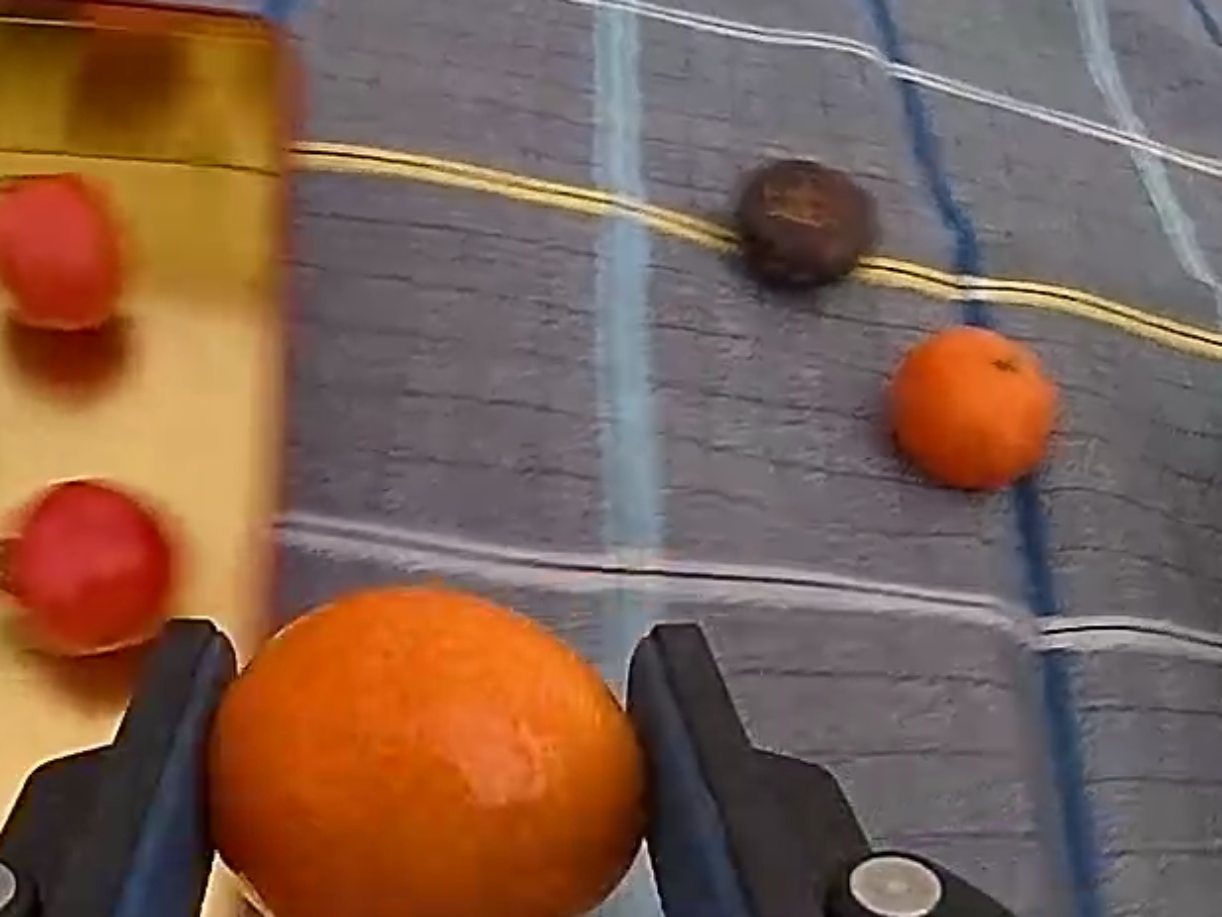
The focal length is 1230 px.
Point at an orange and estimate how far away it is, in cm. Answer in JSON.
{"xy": [426, 777], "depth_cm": 8.9}
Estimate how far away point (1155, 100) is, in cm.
41.5
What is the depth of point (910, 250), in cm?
32.5
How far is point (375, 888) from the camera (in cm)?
8.9
